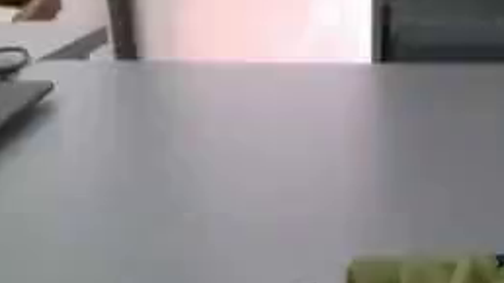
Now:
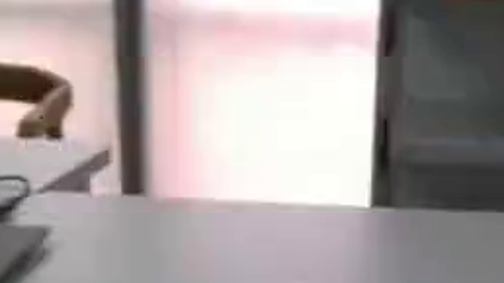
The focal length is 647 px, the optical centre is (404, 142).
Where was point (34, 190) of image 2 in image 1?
[33, 59]
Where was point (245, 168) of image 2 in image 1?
hidden
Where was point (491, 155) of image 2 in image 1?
[492, 34]
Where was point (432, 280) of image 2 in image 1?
[443, 117]
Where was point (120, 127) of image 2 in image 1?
[113, 31]
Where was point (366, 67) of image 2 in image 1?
out of view
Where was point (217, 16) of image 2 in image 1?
out of view
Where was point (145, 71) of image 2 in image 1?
out of view
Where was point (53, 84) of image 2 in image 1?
out of view
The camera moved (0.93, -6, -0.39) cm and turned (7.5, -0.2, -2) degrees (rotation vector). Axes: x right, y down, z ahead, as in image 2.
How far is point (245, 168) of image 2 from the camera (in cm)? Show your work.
Match in image 1: hidden, so can't triangulate
Depth: about 183.5 cm
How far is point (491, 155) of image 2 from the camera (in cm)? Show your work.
Match in image 1: (492, 34)
Lens distortion: small
Corrected for the turn = (492, 34) rotated by (-7.5, 0.2, 2) degrees = (495, 123)
Parallax in y = 123 - 155 = -32 px
Pixels from centre = 123 - 142 = -19 px
Depth = (focal length * move down - pixels from centre * move ahead) / parallax = (647 * (-6) - (-19) * (-0.39)) / (-32) = (-3882 - 7.41) / (-32) = -3889.41 / (-32) = 121.5 cm
